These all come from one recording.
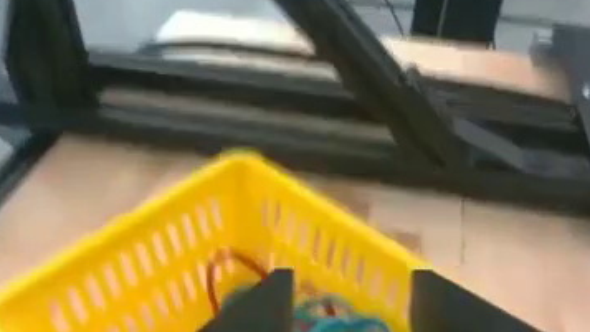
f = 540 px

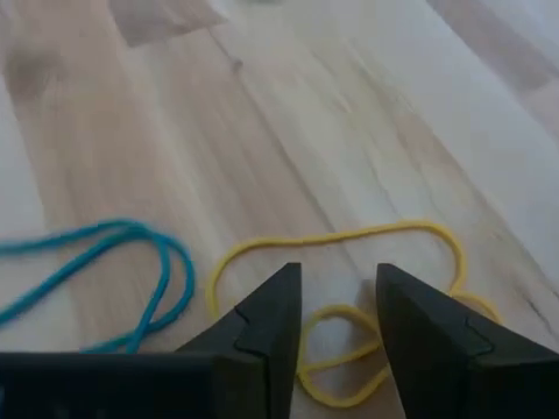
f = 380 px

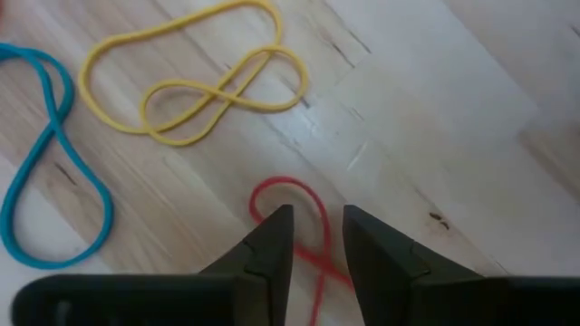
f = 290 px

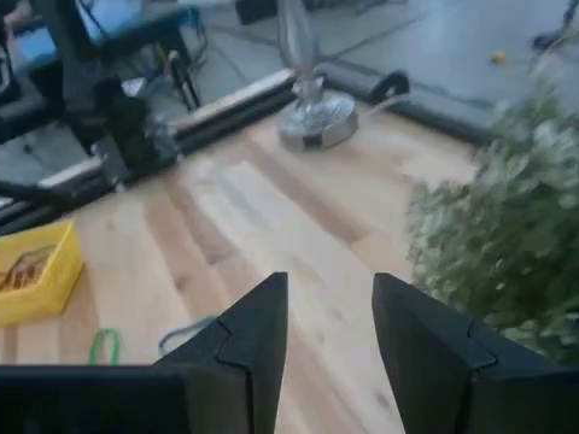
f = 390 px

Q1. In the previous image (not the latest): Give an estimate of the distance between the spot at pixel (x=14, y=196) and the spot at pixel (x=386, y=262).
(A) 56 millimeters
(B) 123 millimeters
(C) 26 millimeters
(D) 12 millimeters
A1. (B)

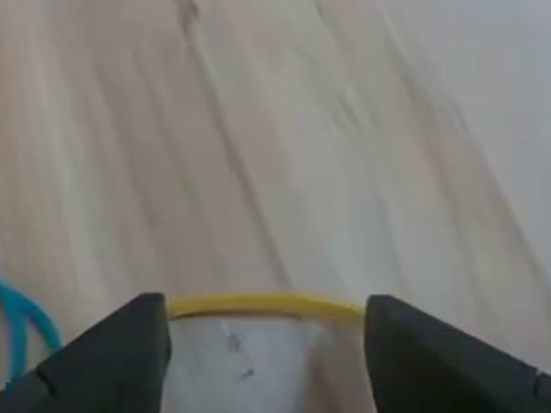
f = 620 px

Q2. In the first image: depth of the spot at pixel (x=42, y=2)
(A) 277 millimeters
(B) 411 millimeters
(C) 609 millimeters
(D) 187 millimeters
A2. (A)

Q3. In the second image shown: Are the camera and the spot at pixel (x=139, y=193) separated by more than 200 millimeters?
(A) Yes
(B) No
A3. (B)

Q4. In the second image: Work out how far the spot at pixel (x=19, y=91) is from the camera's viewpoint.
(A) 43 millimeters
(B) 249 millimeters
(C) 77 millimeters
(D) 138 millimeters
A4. (D)

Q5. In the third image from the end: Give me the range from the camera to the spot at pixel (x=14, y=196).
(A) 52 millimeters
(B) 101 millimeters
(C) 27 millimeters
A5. (B)

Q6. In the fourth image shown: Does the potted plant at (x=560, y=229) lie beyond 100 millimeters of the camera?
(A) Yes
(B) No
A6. (A)

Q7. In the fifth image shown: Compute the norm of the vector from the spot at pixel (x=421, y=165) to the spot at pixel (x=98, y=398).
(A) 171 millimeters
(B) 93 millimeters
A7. (B)

